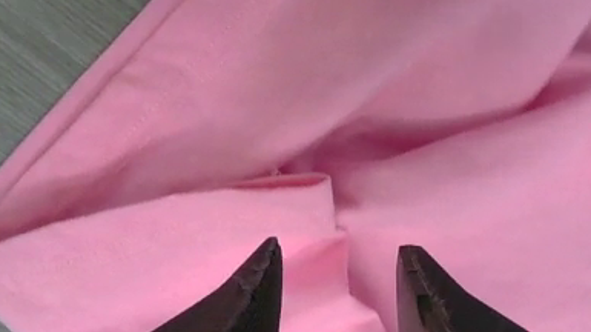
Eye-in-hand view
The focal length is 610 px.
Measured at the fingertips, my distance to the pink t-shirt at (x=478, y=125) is 0.08 meters.
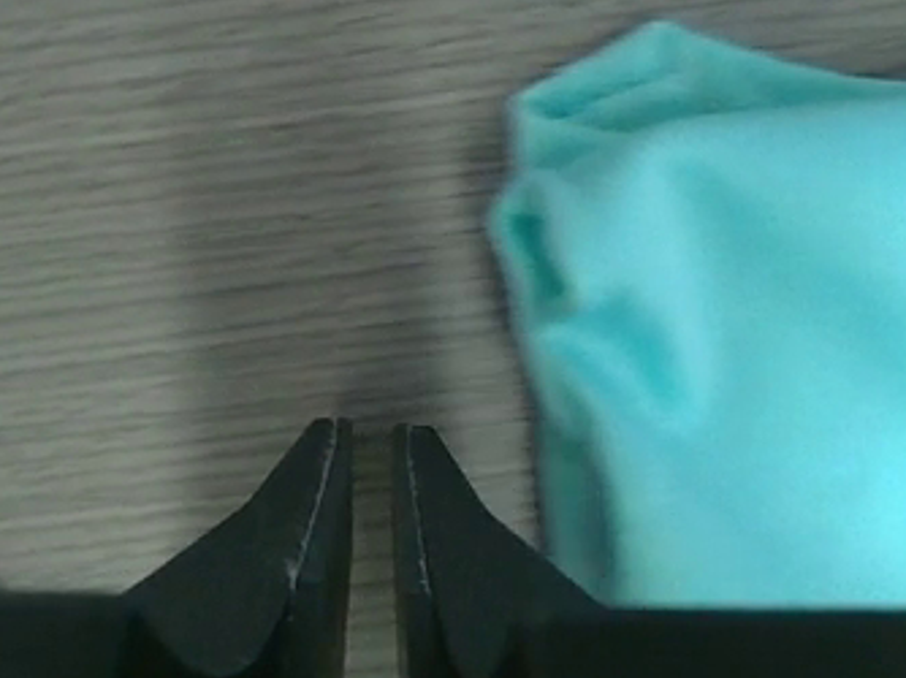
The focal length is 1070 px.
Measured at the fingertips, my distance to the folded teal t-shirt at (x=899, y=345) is 0.07 meters.
